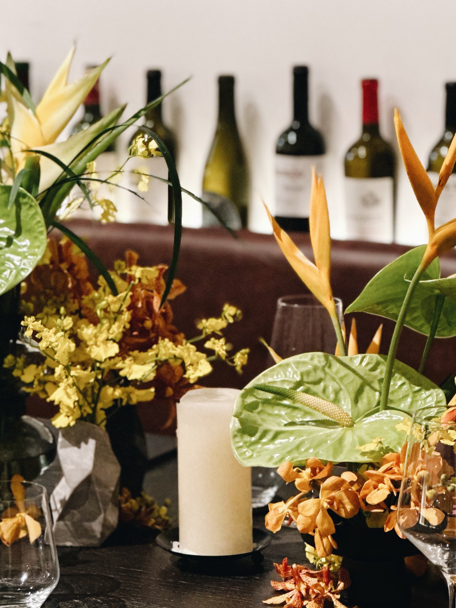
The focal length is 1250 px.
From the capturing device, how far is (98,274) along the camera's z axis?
1.92 meters

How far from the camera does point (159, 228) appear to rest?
2.32 metres

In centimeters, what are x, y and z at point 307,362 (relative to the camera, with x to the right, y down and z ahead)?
(7, 5, 107)

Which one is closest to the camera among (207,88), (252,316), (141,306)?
(141,306)

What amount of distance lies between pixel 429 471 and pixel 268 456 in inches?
7.1

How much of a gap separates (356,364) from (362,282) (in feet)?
3.57

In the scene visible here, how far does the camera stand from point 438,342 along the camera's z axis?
2065mm

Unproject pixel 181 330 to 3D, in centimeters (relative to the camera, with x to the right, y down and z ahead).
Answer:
(-9, 5, 232)

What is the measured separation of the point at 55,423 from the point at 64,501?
0.11 m

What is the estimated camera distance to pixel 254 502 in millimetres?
1325

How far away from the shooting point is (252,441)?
104cm

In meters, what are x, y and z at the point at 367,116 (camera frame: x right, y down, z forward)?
(0.27, -0.36, 2.38)

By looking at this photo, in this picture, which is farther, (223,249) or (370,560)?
(223,249)

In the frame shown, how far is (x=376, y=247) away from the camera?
218 cm

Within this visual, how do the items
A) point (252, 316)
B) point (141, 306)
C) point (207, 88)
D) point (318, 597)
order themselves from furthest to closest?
point (207, 88) → point (252, 316) → point (141, 306) → point (318, 597)

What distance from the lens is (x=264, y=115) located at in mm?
2622

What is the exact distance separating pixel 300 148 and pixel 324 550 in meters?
1.58

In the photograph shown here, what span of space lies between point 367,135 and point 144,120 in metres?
0.46

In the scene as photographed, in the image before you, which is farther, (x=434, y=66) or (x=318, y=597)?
(x=434, y=66)

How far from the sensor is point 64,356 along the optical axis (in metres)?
1.17

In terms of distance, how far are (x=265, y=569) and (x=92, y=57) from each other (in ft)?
5.99

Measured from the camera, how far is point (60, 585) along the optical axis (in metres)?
1.13
